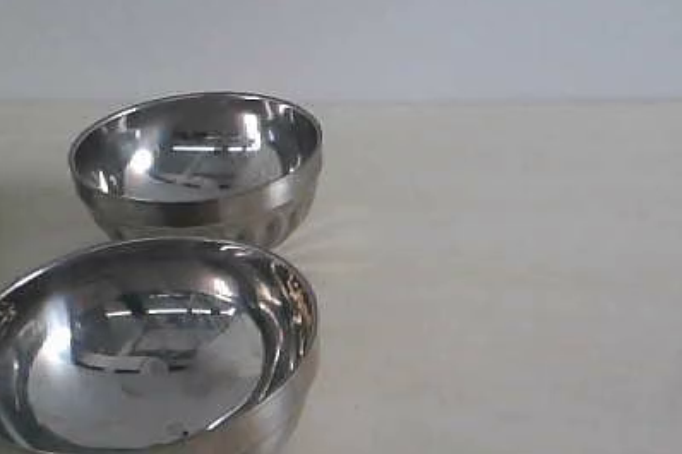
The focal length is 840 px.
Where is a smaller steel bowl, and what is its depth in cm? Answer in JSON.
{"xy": [199, 163], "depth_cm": 49.3}
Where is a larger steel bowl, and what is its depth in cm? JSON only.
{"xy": [134, 370], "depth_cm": 38.8}
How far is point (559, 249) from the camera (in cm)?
49.0
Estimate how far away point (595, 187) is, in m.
0.550
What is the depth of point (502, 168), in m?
0.575
